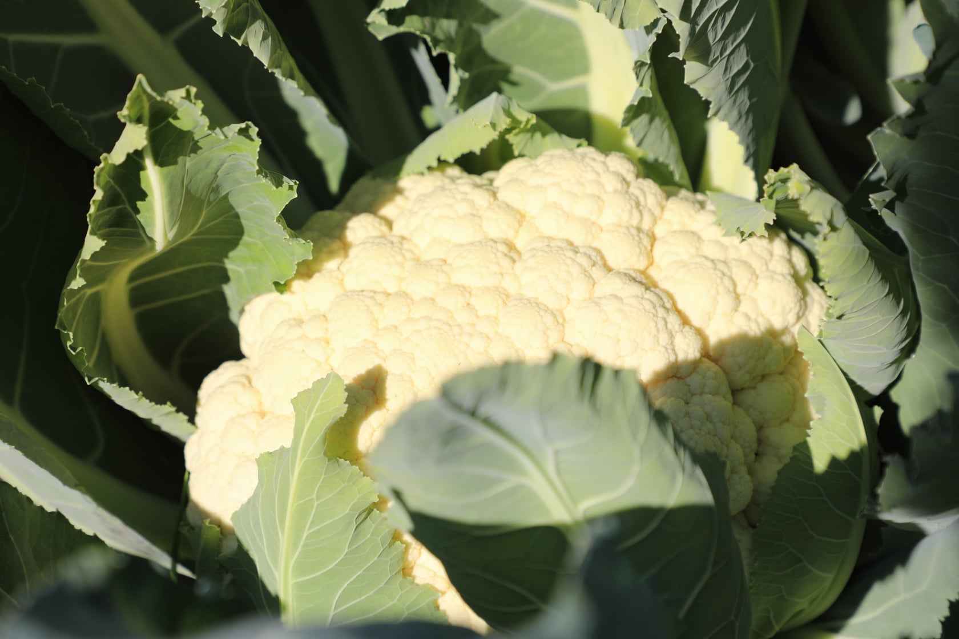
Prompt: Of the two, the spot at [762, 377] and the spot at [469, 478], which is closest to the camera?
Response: spot at [469, 478]

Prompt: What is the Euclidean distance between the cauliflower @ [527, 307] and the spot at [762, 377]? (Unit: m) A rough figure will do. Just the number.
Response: 0.08

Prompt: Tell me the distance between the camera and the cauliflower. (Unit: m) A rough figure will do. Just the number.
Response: 0.33

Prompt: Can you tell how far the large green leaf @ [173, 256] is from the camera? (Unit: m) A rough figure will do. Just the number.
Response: 0.36

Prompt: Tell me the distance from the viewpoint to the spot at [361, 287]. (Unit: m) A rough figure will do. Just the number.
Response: 0.35

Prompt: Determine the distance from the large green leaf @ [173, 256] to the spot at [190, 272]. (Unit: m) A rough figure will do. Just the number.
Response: 0.01

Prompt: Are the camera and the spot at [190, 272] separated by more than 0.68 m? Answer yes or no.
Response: no

